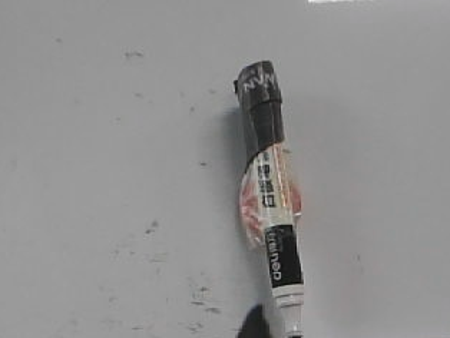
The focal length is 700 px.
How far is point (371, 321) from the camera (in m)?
0.334
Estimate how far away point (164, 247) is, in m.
0.343
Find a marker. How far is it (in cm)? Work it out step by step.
Position in the image: (265, 185)
Endpoints: (258, 62), (277, 305)
Apparent size = sqrt((277 - 258)**2 + (305 - 62)**2) = 244 px
True size ~ 11.4 cm
Distance = focal length * true size / apparent size = 700 * 11.4 / 244 = 32.7 cm
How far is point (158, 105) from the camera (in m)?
0.359
